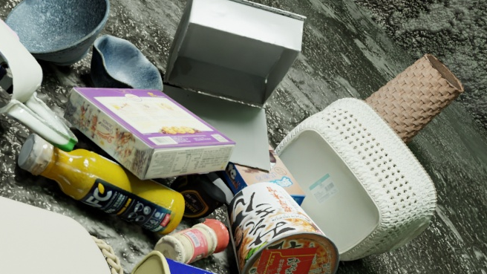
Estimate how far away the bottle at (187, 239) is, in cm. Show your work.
Edge pixels: (155, 250), (223, 223)
Physical size ≈ 8.4 cm
Size in pixels = √((223 - 155)² + (250 - 223)²) = 73 px
Focal length ≈ 680 px
Depth = focal length · physical size / size in pixels = 680 · 8.4 / 73 = 78.2 cm
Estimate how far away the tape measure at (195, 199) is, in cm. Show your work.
Edge pixels: (185, 175), (203, 217)
Physical size ≈ 5.6 cm
Size in pixels = √((203 - 185)² + (217 - 175)²) = 46 px
Depth = focal length · physical size / size in pixels = 680 · 5.6 / 46 = 82.8 cm
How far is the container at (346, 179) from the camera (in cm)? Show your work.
Edge pixels: (310, 115), (404, 244)
Physical size ≈ 24.3 cm
Size in pixels = √((404 - 310)² + (244 - 115)²) = 160 px
Depth = focal length · physical size / size in pixels = 680 · 24.3 / 160 = 103.3 cm
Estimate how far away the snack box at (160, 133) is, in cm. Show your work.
Edge pixels: (80, 87), (204, 173)
Physical size ≈ 17.6 cm
Size in pixels = √((204 - 80)² + (173 - 87)²) = 151 px
Depth = focal length · physical size / size in pixels = 680 · 17.6 / 151 = 79.3 cm
